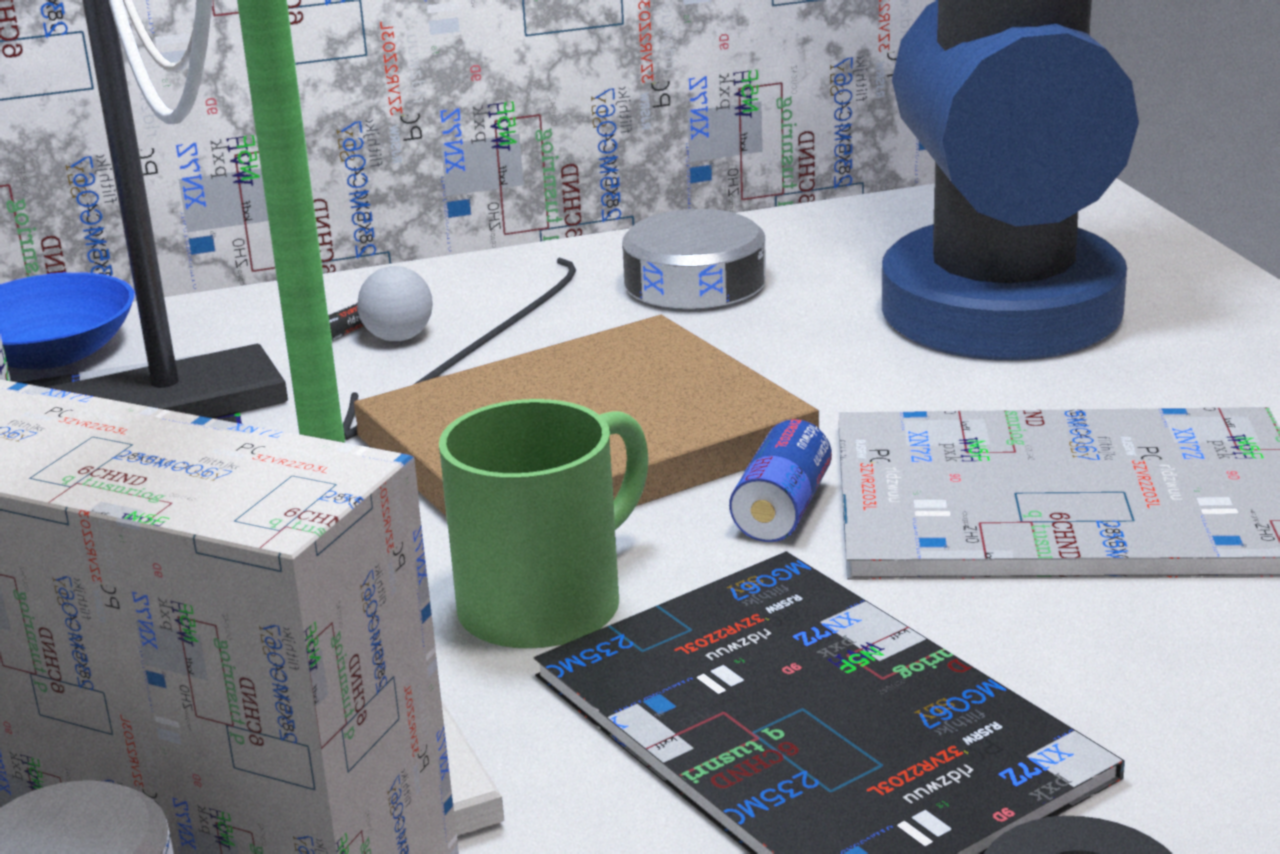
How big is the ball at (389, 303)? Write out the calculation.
Actual size ~ 4.2 cm
Opposite edges: (357, 303), (432, 303)
Apparent size = 432 - 357 = 75 px
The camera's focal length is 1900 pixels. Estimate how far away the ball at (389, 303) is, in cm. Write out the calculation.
Distance = focal length * actual size / apparent size = 1900 * 4.2 / 75 = 106.4 cm
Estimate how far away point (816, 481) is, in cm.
88.1
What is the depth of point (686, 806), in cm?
69.9
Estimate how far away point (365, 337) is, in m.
1.096
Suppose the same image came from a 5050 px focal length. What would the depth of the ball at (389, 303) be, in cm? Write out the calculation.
Distance = focal length * actual size / apparent size = 5050 * 4.2 / 75 = 282.8 cm
